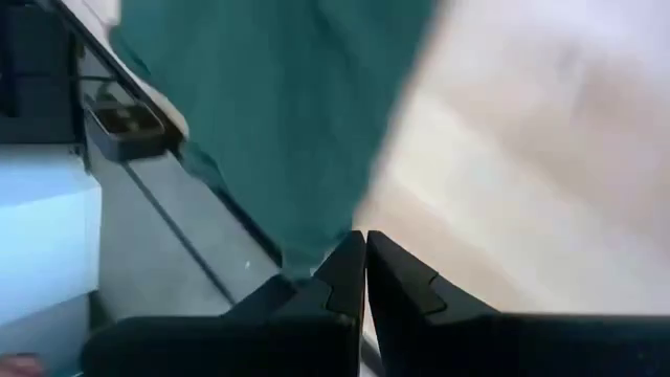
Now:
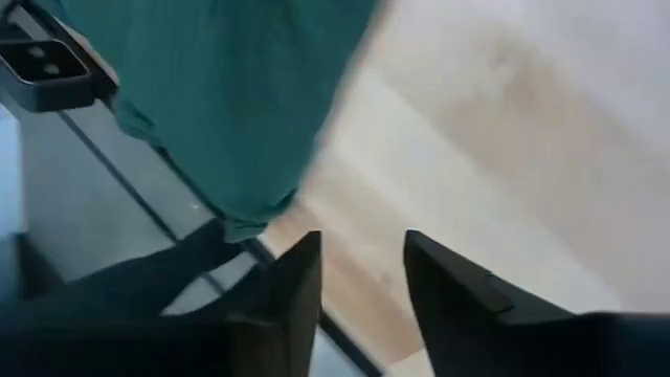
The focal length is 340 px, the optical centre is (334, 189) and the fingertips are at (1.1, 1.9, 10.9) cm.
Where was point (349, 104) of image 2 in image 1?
[403, 129]
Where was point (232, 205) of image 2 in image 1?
[288, 240]
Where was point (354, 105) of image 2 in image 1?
[409, 130]
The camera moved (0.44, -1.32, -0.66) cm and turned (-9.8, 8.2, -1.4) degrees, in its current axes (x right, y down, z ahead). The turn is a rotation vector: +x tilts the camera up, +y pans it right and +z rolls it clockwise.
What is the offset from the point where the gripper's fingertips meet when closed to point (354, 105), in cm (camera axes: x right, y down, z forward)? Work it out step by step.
Match in image 1: (409, 130)
Lens distortion: small
With the camera's turn undone = (409, 130) rotated by (9.8, -8.2, 1.4) degrees = (363, 71)
Disparity in y = 71 - 105 = -34 px
Pixels from centre = 71 - 189 = -118 px
Depth = (focal length × move down - pixels from centre × move ahead) / disparity = (340 × (-1.32) - (-118) × (-0.66)) / (-34) = (-448.8 - 77.88) / (-34) = -526.68 / (-34) = 15.5 cm
Right of the camera = (x - centre x) × depth / focal length = (354 - 334) × 15.5 / 340 = 0.9 cm
Down from the camera = (y - centre y) × depth / focal length = (105 - 189) × 15.5 / 340 = -3.8 cm
From the fingertips = (right, down, depth) - fingertips = (0.9, -3.8, 15.5) - (1.1, 1.9, 10.9) = (-0.2, -5.7, 4.6) cm
Between the fingers? no
